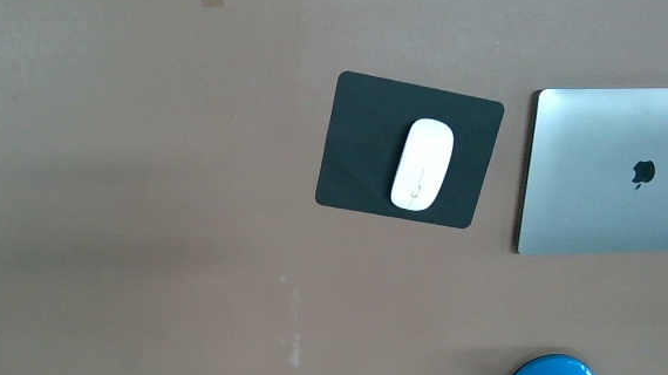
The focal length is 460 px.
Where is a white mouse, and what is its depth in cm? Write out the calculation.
Location: (427, 152)
Endpoints: (409, 209), (437, 121)
Span in pixels = √((437 − 409)² + (209 − 121)²) = 92 px
True span ≈ 11.1 cm
Distance from the camera = focal length × true span ÷ span in pixels = 460 × 11.1 ÷ 92 = 55.5 cm
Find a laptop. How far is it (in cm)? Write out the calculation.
Location: (595, 191)
Endpoints: (592, 89), (592, 252)
Span in pixels = 252 − 89 = 163 px
True span ≈ 21.5 cm
Distance from the camera = focal length × true span ÷ span in pixels = 460 × 21.5 ÷ 163 = 60.7 cm
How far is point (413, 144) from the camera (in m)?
0.536
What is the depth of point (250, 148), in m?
0.546
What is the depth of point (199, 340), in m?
0.619
